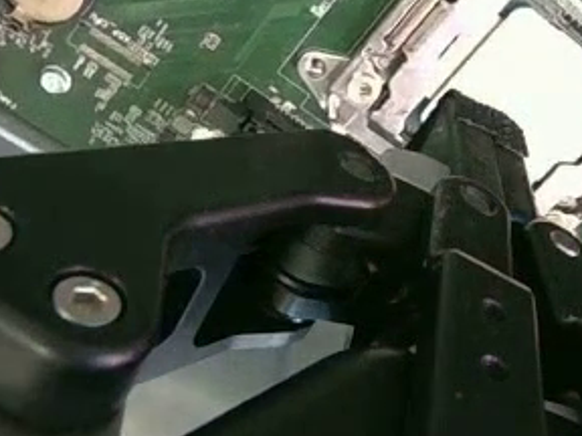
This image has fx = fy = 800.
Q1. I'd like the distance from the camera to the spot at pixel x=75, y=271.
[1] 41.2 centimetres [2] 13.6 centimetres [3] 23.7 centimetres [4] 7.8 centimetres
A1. [4]

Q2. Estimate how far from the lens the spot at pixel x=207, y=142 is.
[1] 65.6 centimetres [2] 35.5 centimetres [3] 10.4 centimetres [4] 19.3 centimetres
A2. [3]

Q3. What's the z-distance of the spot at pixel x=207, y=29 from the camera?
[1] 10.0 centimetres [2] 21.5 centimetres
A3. [2]

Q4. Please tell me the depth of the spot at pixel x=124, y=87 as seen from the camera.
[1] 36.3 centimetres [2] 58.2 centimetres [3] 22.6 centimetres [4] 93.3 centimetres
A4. [3]

